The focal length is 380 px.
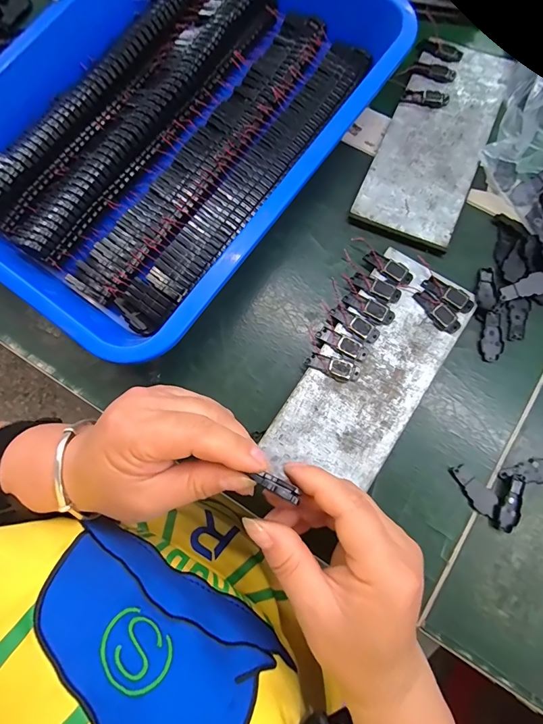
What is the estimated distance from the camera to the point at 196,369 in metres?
0.28

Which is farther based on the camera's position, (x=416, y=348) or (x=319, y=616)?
(x=416, y=348)

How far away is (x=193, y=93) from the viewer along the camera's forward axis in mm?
310

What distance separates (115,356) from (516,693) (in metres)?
0.34

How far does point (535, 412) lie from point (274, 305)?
0.676 ft

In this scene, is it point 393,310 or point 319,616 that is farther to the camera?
point 393,310

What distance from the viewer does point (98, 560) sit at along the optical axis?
213 millimetres

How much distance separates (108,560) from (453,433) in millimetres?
239

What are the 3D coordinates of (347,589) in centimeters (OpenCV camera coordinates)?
(3.6, 10.9, 17.9)

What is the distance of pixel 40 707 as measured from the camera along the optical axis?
6.24 inches

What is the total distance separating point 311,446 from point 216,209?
194 mm

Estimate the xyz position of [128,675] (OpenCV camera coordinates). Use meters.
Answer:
(-0.069, 0.152, 0.182)

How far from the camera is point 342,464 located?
258 mm

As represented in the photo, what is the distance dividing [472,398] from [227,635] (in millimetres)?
225

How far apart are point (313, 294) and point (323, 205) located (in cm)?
8.0

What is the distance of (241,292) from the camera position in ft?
0.97

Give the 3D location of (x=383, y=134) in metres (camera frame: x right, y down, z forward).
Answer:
(0.095, -0.193, 0.318)

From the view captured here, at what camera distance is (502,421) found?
10.62 inches

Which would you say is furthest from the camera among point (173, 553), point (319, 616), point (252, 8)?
point (252, 8)

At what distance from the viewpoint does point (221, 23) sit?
31.0cm

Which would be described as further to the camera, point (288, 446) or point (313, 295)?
point (313, 295)

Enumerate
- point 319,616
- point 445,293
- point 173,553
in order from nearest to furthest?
1. point 319,616
2. point 173,553
3. point 445,293

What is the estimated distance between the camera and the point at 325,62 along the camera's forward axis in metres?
0.32
